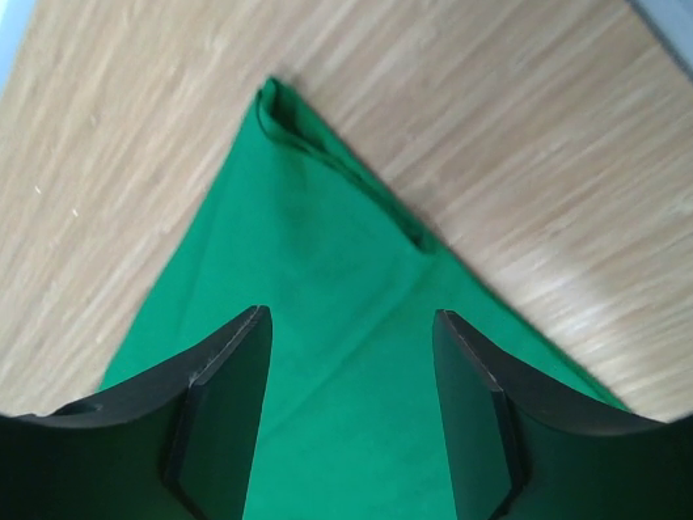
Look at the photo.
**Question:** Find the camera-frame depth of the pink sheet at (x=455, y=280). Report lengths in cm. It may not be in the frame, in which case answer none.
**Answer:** none

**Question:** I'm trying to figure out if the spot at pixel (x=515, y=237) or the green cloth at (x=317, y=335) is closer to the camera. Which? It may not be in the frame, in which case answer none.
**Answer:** The spot at pixel (x=515, y=237)

